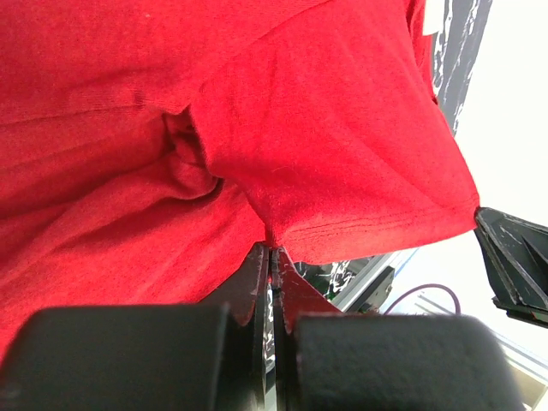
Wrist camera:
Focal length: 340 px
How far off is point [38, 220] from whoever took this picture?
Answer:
Approx. 11.5 centimetres.
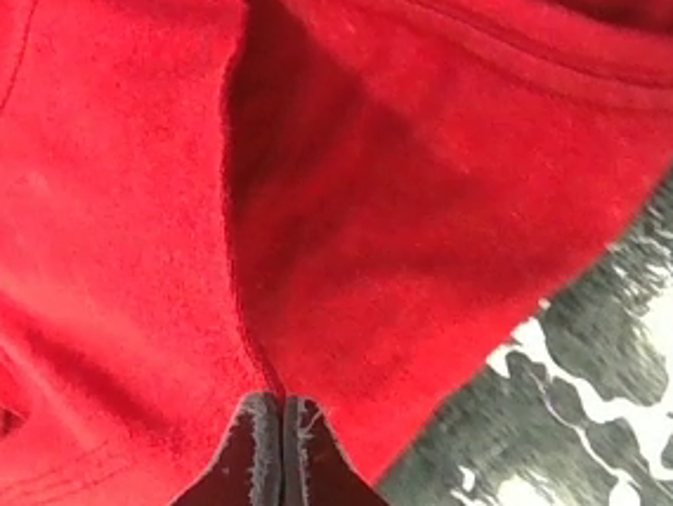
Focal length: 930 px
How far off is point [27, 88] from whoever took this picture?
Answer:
Approx. 27.7 centimetres.
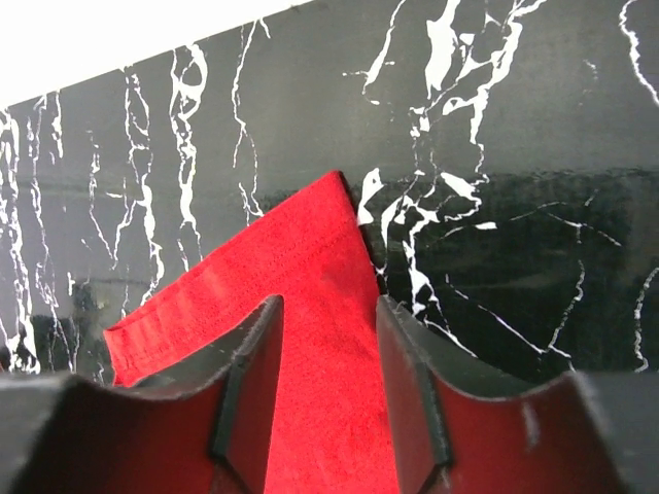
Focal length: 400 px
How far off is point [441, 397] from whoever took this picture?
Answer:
Approx. 6.4 centimetres.
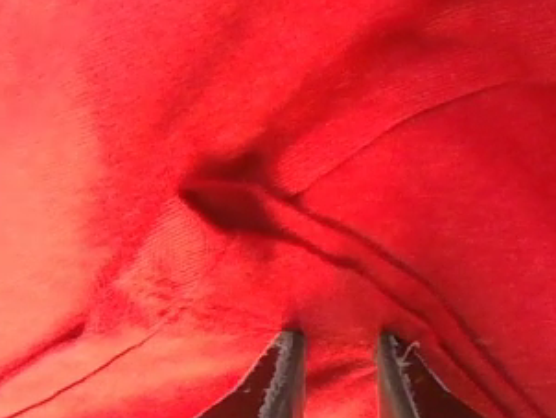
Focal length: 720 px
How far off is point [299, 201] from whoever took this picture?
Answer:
Approx. 13.5 centimetres.
